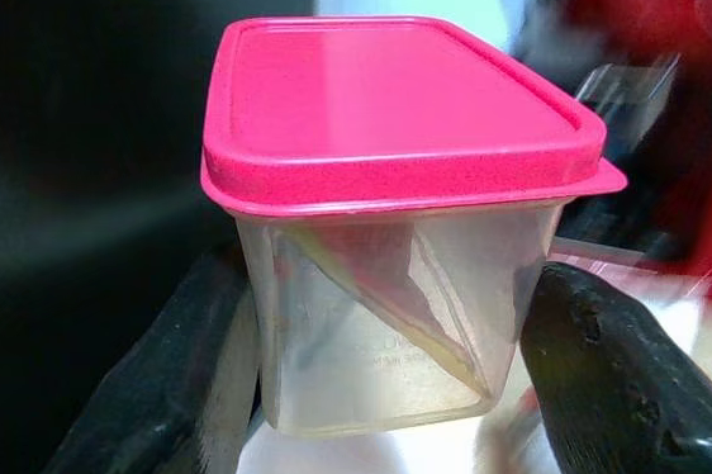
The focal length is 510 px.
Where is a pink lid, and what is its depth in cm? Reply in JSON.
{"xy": [383, 129], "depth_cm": 7.8}
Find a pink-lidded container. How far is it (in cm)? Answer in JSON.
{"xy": [394, 167], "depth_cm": 7.0}
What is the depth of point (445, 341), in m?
0.099
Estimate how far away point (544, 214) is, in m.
0.081
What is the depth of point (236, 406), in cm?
7.8
